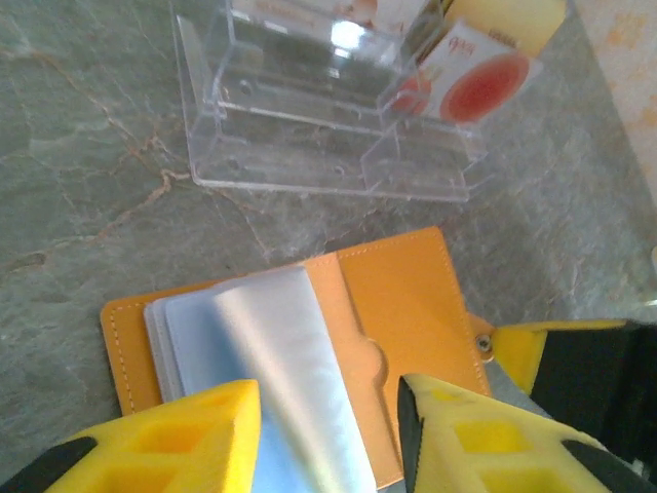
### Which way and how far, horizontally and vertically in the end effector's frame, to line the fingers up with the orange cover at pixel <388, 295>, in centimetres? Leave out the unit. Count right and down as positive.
(2.8, 3.1)

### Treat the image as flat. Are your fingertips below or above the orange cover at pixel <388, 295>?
below

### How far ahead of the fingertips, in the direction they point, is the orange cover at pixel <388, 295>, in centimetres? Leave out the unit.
9.2

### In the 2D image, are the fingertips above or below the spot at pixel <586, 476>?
above

